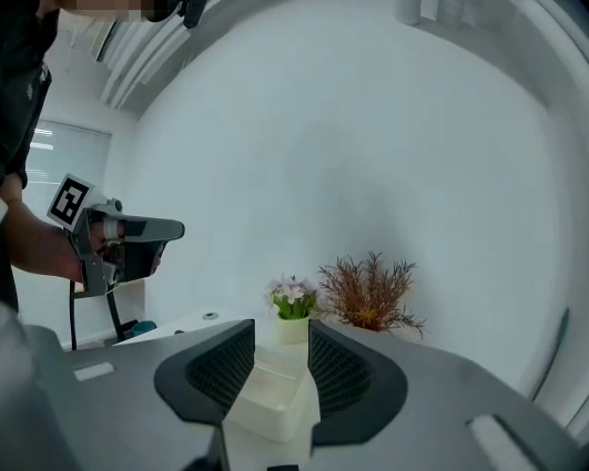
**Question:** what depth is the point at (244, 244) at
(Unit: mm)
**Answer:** 656 mm.

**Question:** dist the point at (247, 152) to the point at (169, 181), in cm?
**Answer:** 69.0 cm.

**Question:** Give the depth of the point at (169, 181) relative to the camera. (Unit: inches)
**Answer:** 36.1 in.

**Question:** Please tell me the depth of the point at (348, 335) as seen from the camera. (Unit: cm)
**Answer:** 8.2 cm.

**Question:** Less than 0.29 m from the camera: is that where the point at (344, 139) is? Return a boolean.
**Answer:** False

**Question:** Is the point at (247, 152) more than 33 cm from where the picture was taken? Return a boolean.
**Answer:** True

